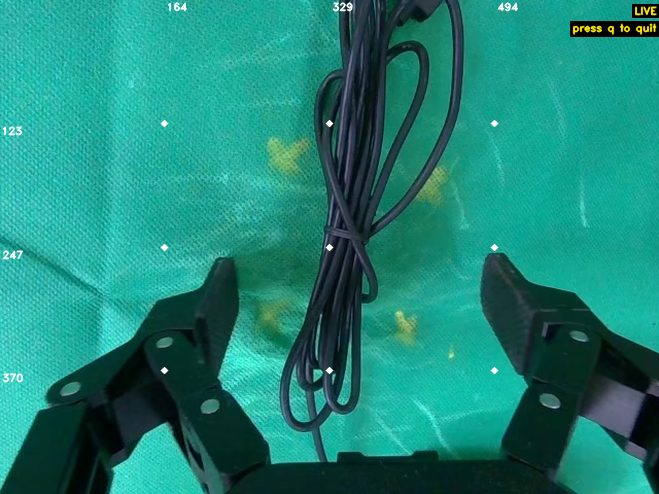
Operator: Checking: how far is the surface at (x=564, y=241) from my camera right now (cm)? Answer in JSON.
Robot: {"answer_cm": 20}
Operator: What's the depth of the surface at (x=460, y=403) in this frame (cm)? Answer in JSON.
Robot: {"answer_cm": 21}
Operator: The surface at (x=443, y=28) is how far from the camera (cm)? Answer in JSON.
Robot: {"answer_cm": 16}
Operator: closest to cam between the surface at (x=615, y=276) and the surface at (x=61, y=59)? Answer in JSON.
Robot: {"answer": "surface at (x=61, y=59)"}
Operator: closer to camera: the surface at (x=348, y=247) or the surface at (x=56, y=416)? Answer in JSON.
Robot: {"answer": "surface at (x=56, y=416)"}
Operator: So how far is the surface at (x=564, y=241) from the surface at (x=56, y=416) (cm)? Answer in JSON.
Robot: {"answer_cm": 19}
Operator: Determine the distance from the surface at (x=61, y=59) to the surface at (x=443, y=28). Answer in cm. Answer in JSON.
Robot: {"answer_cm": 13}
